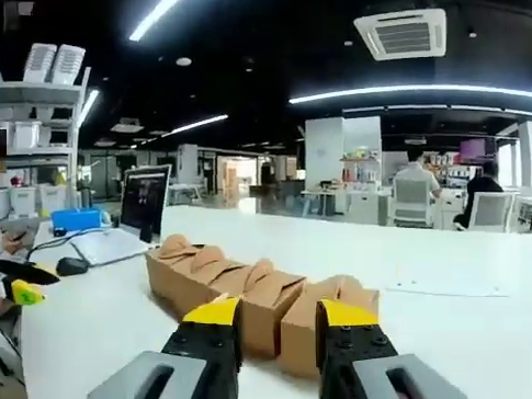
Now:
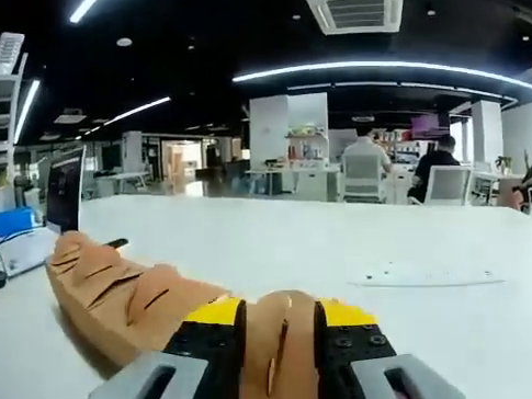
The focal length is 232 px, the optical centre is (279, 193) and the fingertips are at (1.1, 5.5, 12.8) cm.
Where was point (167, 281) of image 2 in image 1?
[267, 269]
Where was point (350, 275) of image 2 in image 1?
[381, 283]
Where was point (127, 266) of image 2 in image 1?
[229, 261]
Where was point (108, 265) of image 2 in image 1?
[214, 259]
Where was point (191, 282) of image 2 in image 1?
[280, 272]
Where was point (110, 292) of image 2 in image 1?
[223, 275]
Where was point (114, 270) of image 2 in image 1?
[221, 263]
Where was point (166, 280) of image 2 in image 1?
[266, 267]
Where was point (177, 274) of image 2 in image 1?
[272, 266]
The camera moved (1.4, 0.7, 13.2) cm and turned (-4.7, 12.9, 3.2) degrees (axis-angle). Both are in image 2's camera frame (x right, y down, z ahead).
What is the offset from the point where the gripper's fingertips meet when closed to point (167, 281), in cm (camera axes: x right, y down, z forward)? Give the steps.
In image 1: (267, 269)
Lens distortion: too large to triangulate
Depth: about 16.3 cm
Right of the camera: about -9.1 cm
Down from the camera: about 7.2 cm
From the fingertips = (right, down, depth) - fingertips = (-9.1, 7.2, 16.3) - (1.1, 5.5, 12.8) = (-10.2, 1.7, 3.5) cm
Is that point where the fingertips would close? no
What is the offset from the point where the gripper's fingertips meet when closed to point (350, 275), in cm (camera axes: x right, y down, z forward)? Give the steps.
In image 1: (381, 283)
Lens distortion: too large to triangulate
Depth: about 35.0 cm
Right of the camera: about 11.6 cm
Down from the camera: about 13.5 cm
From the fingertips = (right, down, depth) - fingertips = (11.6, 13.5, 35.0) - (1.1, 5.5, 12.8) = (10.5, 8.0, 22.2) cm
Is that point where the fingertips would close? no
